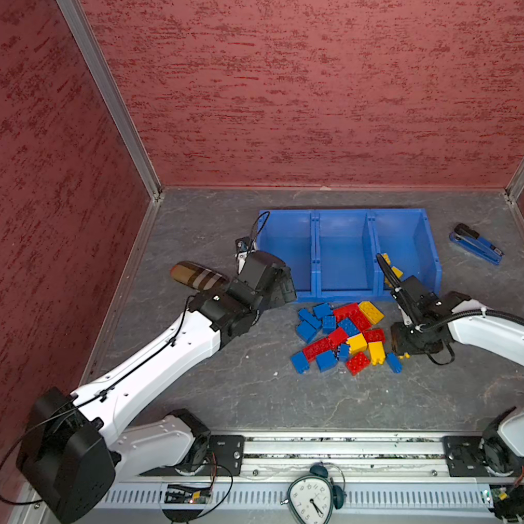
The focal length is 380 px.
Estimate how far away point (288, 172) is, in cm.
123.0
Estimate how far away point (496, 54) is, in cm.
91.2
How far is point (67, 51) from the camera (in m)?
0.84
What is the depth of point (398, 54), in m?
0.91
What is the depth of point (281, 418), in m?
0.81
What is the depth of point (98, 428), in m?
0.40
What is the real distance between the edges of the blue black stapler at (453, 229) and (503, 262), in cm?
15.9
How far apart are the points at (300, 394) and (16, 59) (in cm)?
87.7
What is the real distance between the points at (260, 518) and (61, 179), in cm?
80.2
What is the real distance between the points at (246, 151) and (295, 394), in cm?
70.3
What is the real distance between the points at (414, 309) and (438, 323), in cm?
6.6
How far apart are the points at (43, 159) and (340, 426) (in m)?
0.83
